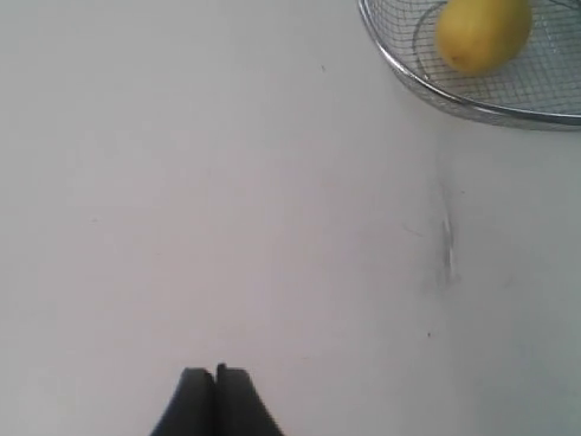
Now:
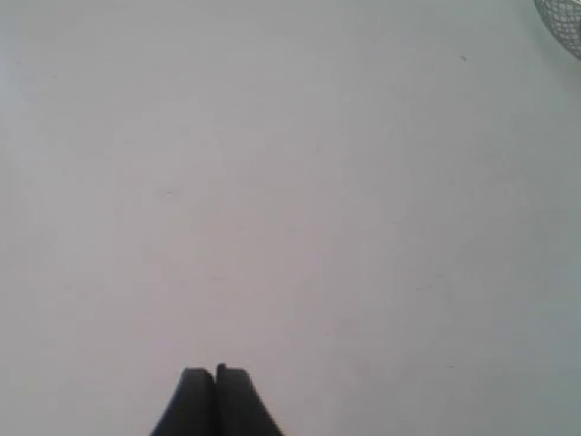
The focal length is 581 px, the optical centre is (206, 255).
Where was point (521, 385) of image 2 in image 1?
[339, 371]
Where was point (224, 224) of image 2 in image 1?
[142, 253]
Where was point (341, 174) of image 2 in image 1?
[227, 200]
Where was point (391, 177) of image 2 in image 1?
[264, 201]
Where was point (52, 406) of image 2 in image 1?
[39, 417]
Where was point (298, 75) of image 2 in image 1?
[189, 89]
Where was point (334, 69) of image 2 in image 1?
[218, 82]
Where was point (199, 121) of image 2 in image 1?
[109, 144]
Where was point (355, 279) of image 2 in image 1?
[239, 297]
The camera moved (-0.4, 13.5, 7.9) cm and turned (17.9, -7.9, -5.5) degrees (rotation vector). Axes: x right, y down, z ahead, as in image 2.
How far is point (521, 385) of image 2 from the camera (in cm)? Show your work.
Match in image 1: (339, 371)
Lens distortion: small
Corrected for the turn = (339, 371) rotated by (-17.9, 7.9, 5.5) degrees = (427, 610)
Shift in y = 610 - 385 = 225 px
Pixels from centre = 610 - 255 = 355 px
Depth = (focal length * move down - pixels from centre * move ahead) / shift = (581 * 13.5 - 355 * 7.9) / 225 = (7843.5 - 2804.5) / 225 = 5039 / 225 = 22.4 cm
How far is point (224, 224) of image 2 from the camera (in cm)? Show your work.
Match in image 1: (142, 253)
Lens distortion: small
Corrected for the turn = (142, 253) rotated by (-17.9, 7.9, 5.5) degrees = (213, 437)
Shift in y = 437 - 224 = 213 px
Pixels from centre = 437 - 255 = 182 px
Depth = (focal length * move down - pixels from centre * move ahead) / shift = (581 * 13.5 - 182 * 7.9) / 213 = (7843.5 - 1437.8) / 213 = 6405.7 / 213 = 30.1 cm
